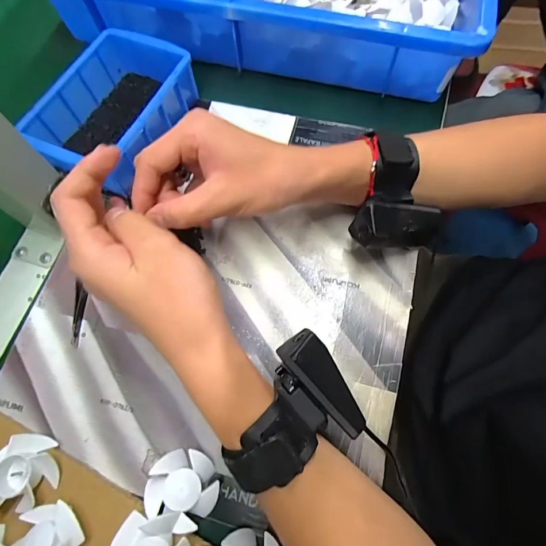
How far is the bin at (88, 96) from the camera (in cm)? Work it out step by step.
Edge pixels: (157, 38), (63, 171)
True span ≈ 14.9 cm
Span in the image = √((157 − 63)² + (171 − 38)²) = 163 px
Focal length ≈ 360 px
Depth = focal length × true span ÷ span in the image = 360 × 14.9 ÷ 163 = 32.9 cm
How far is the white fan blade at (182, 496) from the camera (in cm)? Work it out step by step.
Edge pixels: (181, 448), (181, 535)
True span ≈ 5.7 cm
Span in the image = 535 − 448 = 87 px
Depth = focal length × true span ÷ span in the image = 360 × 5.7 ÷ 87 = 23.6 cm
